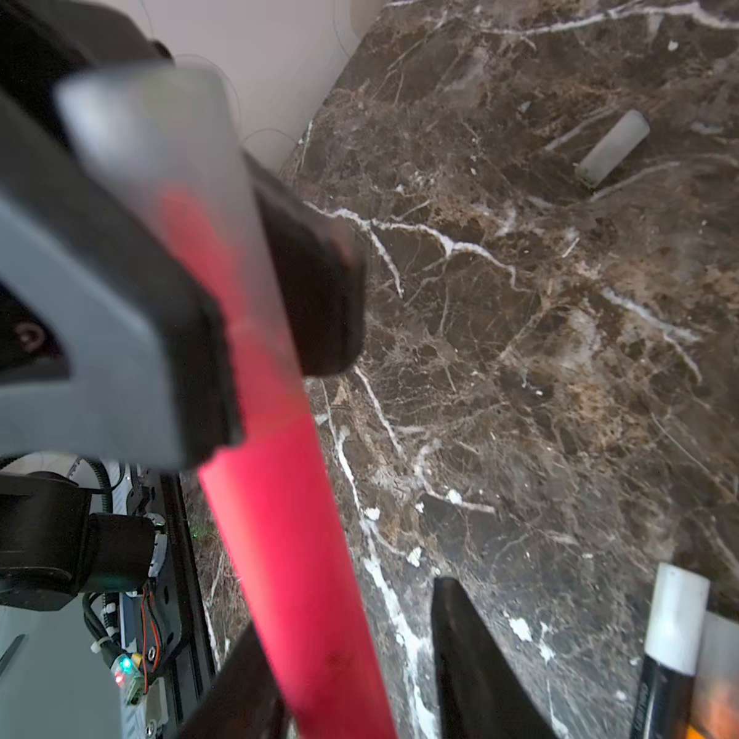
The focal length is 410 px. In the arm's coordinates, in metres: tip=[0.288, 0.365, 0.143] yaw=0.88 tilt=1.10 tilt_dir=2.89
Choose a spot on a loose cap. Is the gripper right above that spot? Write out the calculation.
Loose cap: at (613, 146)
Spot straight below the gripper: (552, 602)
Gap right in the picture ≈ 0.077 m
Gap up in the picture ≈ 0.204 m
Picture right, in the arm's axes = (cos(yaw), sin(yaw)) = (cos(0.88), sin(0.88)) = (0.637, 0.771)
Picture up, in the arm's axes = (-sin(yaw), cos(yaw)) = (-0.771, 0.637)
Move = gap right · picture right + gap up · picture up = 0.077 · (0.637, 0.771) + 0.204 · (-0.771, 0.637) = (-0.108, 0.189) m
Goal = tip + move = (0.288, 0.365) + (-0.108, 0.189) = (0.180, 0.554) m
Length of the move = √((-0.108)² + 0.189²) = 0.218 m
Lined up (within 0.02 m)? 0.218 ≥ 0.02, so no
